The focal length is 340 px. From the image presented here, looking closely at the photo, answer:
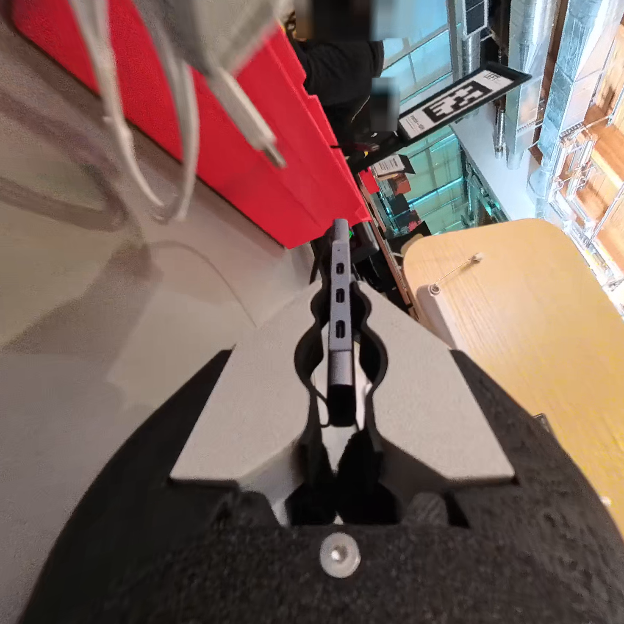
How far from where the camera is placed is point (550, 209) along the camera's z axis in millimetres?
4500

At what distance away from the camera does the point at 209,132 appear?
24.8 cm

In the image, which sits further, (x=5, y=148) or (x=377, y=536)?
(x=5, y=148)

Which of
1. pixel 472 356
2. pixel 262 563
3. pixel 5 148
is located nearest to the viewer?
pixel 262 563

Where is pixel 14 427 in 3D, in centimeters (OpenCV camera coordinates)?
(-8.7, 3.5, 11.1)

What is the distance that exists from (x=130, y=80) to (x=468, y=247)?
0.34 meters

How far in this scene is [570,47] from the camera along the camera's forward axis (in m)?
2.87

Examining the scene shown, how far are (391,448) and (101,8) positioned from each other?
0.470ft

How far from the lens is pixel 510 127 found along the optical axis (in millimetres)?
4518

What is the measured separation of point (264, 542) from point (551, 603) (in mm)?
40

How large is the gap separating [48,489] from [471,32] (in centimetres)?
607.5

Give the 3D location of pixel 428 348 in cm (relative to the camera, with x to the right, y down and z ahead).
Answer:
(3.4, 1.0, 9.2)

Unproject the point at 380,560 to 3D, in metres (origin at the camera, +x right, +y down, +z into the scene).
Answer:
(0.010, 0.036, 0.047)

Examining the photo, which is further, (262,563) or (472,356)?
(472,356)

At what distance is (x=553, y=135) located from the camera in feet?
12.06

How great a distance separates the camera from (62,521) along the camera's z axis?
0.11 meters

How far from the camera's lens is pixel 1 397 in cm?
11.2

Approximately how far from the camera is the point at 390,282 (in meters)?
2.54

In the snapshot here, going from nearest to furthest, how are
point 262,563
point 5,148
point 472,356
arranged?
point 262,563, point 5,148, point 472,356

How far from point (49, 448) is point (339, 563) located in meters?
0.11

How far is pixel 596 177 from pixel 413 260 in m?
5.66

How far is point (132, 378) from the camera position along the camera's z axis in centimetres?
15.3
